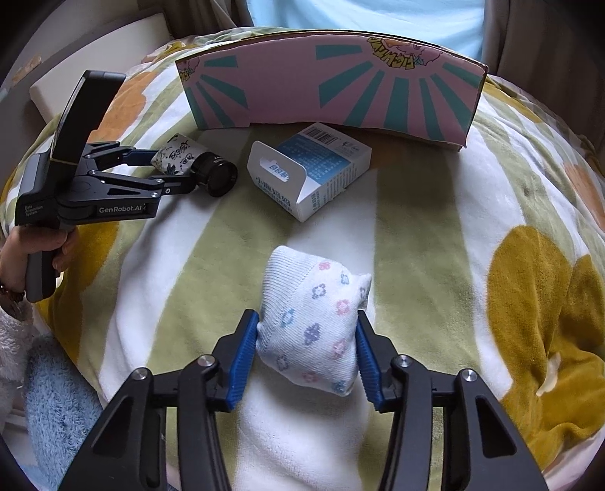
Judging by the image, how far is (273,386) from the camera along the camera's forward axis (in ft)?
0.362

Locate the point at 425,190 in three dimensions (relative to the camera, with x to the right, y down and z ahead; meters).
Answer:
(0.105, -0.058, 0.173)

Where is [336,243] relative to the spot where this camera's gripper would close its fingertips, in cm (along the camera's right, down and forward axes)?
(2.3, -4.7, 3.5)

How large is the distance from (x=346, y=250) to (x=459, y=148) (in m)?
0.169

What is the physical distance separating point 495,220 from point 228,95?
0.285 meters

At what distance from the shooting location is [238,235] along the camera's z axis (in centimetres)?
17.3

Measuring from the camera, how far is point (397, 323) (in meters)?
0.127

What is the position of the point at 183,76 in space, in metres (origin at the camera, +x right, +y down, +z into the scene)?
(-0.136, -0.207, 0.175)

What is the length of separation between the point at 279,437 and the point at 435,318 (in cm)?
11.4

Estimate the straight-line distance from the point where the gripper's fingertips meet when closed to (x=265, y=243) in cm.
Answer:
6.8

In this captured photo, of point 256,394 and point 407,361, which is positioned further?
point 256,394

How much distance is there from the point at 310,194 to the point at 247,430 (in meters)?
0.156

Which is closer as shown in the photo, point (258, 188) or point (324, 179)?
point (324, 179)

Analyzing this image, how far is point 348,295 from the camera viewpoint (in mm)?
107

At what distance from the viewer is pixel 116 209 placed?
0.119 metres

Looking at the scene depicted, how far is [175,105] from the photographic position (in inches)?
11.47

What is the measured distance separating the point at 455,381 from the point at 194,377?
0.097 meters

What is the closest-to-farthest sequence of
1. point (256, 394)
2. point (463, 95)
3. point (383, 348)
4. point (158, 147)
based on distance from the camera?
point (383, 348) → point (256, 394) → point (463, 95) → point (158, 147)

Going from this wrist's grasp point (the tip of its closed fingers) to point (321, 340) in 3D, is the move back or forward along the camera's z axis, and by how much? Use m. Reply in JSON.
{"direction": "back", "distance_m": 0.036}

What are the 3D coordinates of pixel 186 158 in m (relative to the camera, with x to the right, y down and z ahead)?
(-0.115, -0.098, 0.193)

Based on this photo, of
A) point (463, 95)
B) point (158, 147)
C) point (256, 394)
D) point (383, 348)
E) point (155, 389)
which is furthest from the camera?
point (158, 147)

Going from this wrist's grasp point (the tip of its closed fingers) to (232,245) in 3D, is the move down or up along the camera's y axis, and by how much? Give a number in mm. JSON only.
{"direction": "up", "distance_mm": 46}

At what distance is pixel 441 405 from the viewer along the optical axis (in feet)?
0.208

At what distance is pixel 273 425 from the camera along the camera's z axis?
9.8cm

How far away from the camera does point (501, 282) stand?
4.77 inches

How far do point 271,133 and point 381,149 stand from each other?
0.116 metres

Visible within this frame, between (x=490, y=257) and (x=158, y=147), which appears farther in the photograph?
(x=158, y=147)
